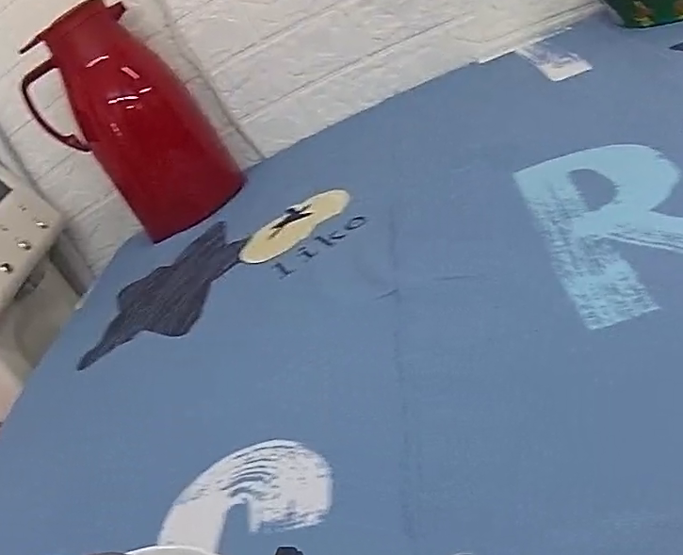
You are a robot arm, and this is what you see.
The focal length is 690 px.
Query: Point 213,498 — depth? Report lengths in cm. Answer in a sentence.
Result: I'd say 34.3 cm.
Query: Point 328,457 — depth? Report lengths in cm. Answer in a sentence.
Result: I'd say 32.3 cm.
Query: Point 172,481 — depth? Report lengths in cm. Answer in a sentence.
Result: I'd say 37.7 cm.
